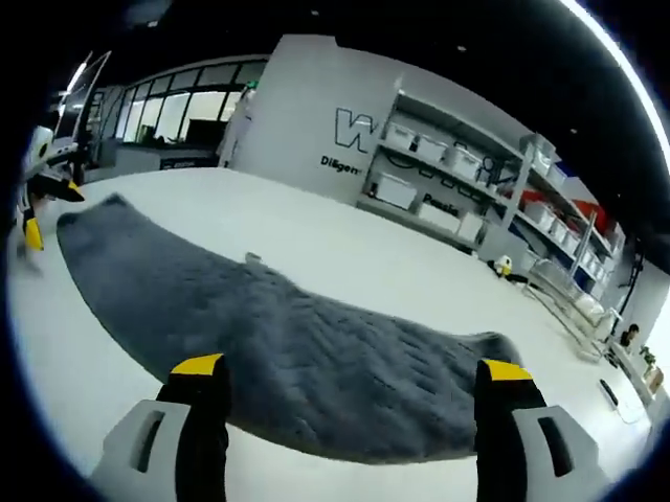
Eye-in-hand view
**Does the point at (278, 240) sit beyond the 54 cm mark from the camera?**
Nope.

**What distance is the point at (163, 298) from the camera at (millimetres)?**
~150 mm.

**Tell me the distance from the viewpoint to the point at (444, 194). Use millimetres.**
~2386 mm.

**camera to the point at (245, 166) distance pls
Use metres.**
~2.352 m.

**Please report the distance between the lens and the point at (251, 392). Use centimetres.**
~11.7 cm.

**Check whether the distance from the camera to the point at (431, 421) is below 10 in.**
Yep.

